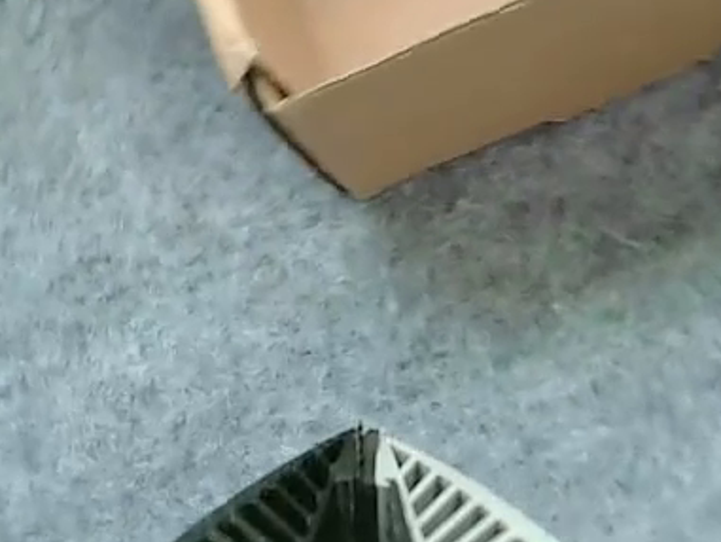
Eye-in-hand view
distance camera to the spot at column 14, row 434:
208 millimetres
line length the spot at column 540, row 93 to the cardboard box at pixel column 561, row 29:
24 millimetres
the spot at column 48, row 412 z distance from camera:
206 millimetres
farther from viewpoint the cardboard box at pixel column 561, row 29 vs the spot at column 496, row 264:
the spot at column 496, row 264
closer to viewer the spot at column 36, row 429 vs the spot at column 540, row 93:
the spot at column 540, row 93
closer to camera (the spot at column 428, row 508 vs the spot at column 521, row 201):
the spot at column 428, row 508
